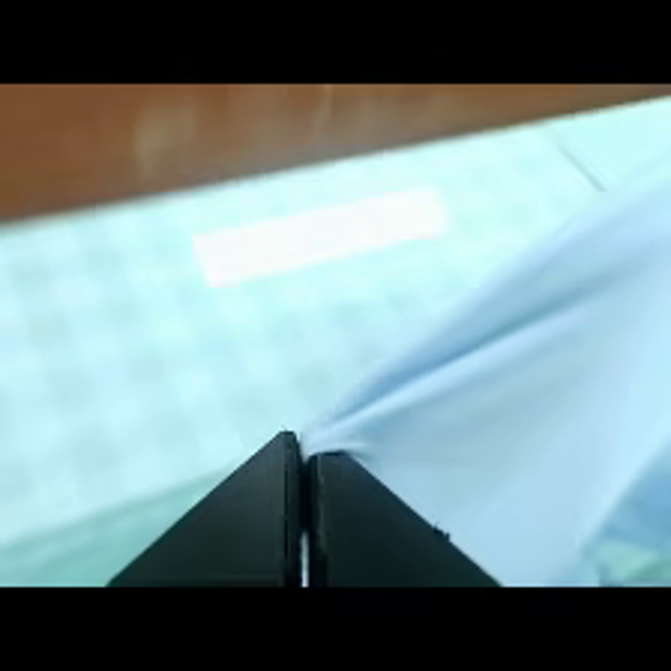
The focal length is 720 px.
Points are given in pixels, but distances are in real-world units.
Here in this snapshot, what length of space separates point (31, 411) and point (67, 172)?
0.31 meters

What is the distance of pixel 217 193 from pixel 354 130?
0.722ft

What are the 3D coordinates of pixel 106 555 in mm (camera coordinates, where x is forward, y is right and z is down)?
(606, -174, 176)

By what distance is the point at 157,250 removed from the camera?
0.82 meters

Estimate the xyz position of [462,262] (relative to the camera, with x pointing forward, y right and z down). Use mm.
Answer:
(888, 185, -105)

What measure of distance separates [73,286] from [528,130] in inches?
27.44

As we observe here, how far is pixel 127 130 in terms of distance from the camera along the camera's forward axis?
0.84 meters

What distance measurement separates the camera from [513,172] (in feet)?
3.30

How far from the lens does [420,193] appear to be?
37.25 inches

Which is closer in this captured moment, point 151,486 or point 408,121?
point 151,486

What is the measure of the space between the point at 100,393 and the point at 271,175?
376 mm

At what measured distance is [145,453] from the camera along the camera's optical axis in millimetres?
668

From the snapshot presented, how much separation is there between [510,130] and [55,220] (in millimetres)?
655

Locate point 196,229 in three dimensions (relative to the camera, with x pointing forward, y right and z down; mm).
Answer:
(843, -136, -138)

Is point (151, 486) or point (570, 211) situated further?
point (570, 211)

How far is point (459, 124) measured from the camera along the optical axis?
3.401 ft

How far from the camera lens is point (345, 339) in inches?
31.05

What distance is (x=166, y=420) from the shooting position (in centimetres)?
69.2

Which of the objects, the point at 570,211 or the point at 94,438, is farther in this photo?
the point at 570,211

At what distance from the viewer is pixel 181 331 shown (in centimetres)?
75.7

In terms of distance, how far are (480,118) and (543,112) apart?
0.386ft
